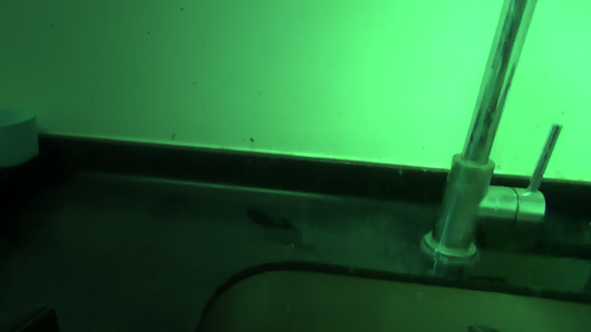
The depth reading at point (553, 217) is 50.1cm.
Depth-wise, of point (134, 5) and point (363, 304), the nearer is point (363, 304).
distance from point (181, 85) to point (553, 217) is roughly 46.2cm
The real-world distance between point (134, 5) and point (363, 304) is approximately 40.1cm.
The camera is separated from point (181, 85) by 48.8cm.
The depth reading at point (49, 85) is 49.8cm.
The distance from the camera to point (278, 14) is 45.4cm.
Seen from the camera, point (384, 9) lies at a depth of 44.7cm.
